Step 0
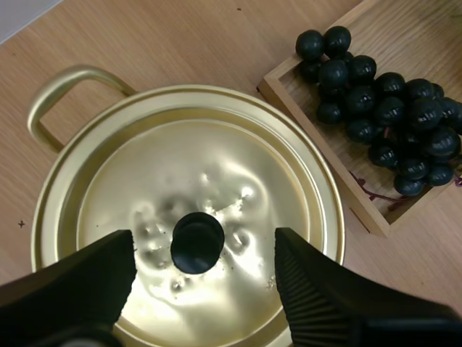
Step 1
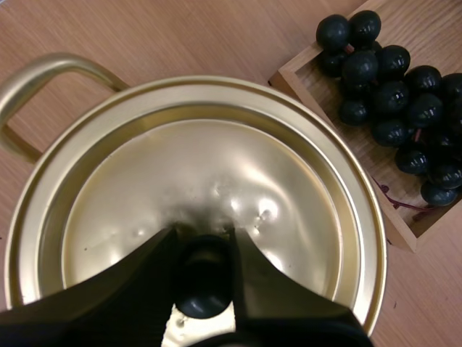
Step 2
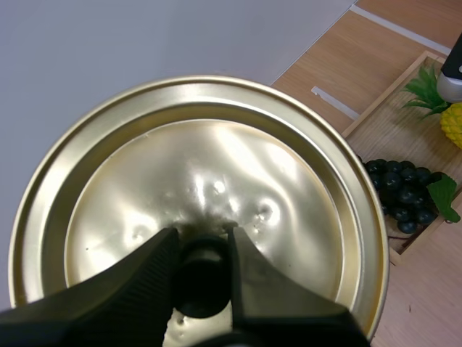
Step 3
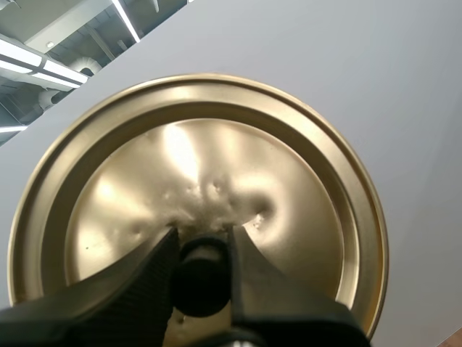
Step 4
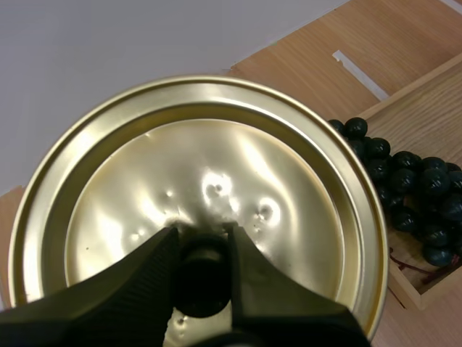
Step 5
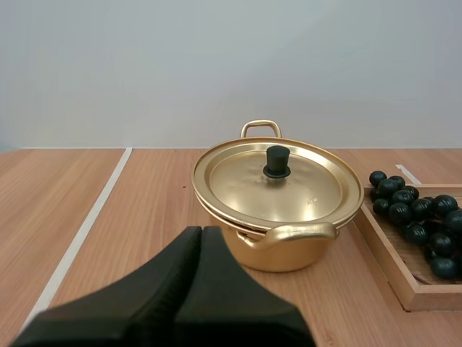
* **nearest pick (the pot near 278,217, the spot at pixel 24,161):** the pot near 278,217
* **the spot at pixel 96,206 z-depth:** 356 millimeters
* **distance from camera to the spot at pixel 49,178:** 410 millimeters
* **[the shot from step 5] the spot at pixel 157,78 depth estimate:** 430 millimeters
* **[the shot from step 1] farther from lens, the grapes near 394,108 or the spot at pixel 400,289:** the spot at pixel 400,289
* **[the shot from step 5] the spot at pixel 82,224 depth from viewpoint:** 327 millimeters
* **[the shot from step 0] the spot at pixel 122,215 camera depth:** 154 millimeters
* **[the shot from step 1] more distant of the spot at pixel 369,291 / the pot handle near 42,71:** the spot at pixel 369,291
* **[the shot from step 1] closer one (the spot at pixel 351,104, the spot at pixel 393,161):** the spot at pixel 351,104
